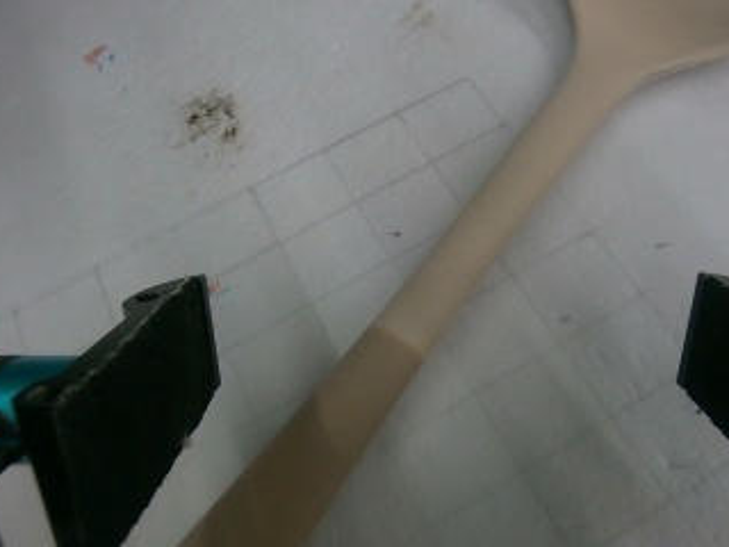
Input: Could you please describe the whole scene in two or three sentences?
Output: A tan, spoon-like utensil lies diagonally across a whitish surface marked with a faint grid. Black gripper fingers reach in from the left and right edges, with a teal part visible at the far left. The surface also has a dark speckled smudge and a few small coloured marks.
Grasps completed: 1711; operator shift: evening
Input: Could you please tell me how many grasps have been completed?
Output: 1711 grasps
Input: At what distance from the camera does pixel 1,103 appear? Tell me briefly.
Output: Roughly 16.9 centimetres.
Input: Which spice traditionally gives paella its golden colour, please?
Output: Saffron
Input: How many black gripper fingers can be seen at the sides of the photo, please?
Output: Two
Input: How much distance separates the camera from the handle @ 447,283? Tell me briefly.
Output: Around 11.4 centimetres.
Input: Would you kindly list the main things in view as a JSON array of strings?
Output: ["tan spoon-like utensil", "whitish surface with grid lines", "black gripper fingers", "teal gripper part", "dark speckled smudge"]
